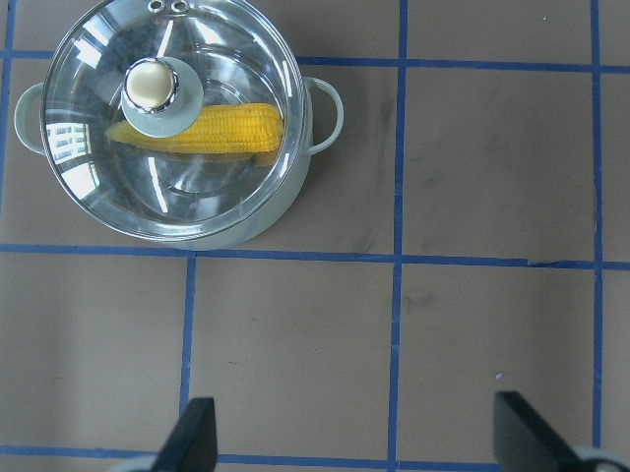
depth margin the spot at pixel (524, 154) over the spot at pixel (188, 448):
42.6 cm
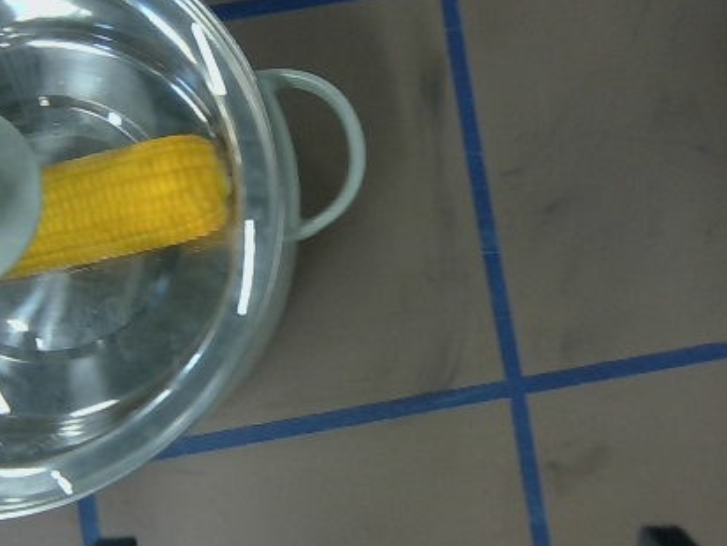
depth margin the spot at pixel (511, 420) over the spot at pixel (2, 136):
18.7 cm
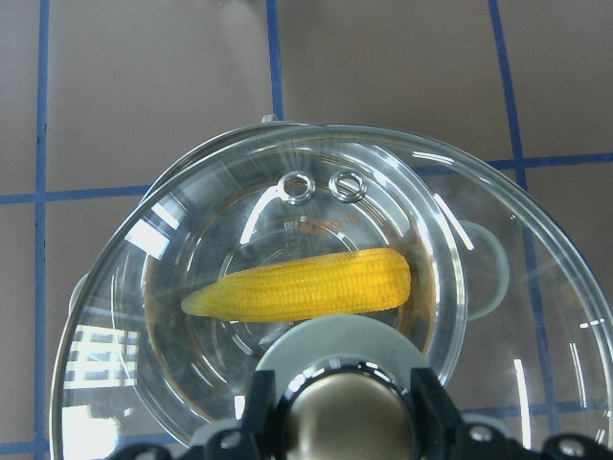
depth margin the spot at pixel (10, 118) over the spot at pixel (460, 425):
34.1 cm
